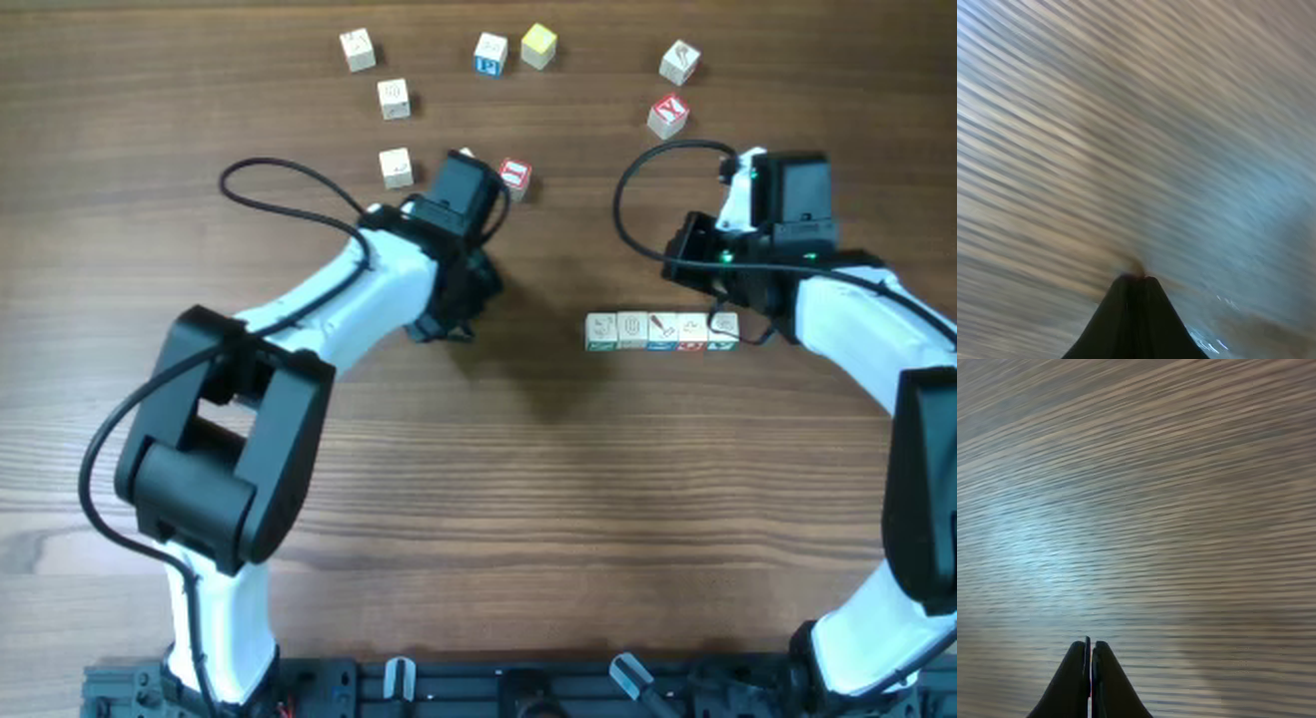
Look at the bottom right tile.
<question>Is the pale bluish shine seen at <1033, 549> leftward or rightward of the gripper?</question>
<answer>left</answer>
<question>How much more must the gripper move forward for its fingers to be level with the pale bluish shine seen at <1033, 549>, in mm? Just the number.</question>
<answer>66</answer>
